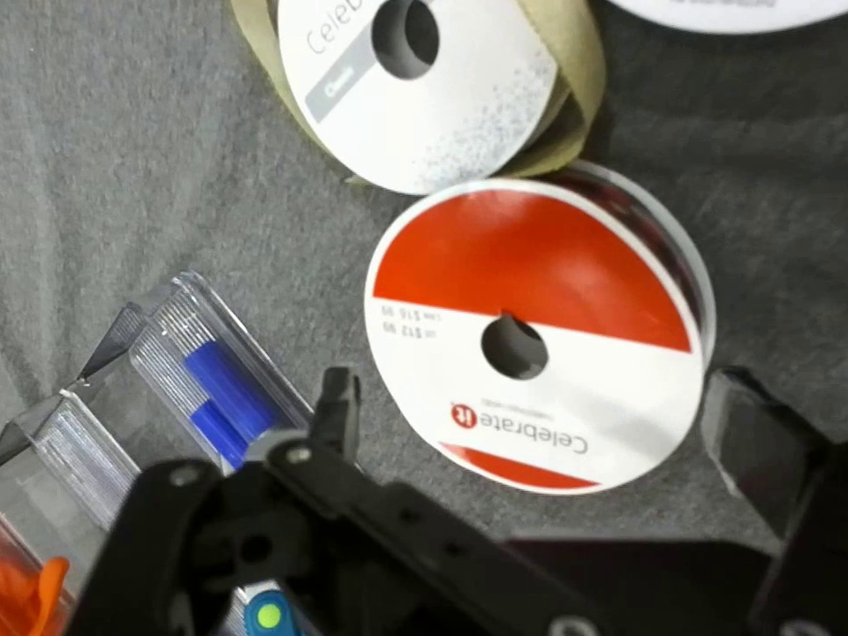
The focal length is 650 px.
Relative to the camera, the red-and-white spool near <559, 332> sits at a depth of 0.174 meters.
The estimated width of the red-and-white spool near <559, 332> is 0.098 meters.
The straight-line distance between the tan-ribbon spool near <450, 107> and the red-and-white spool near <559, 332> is 0.066 meters.
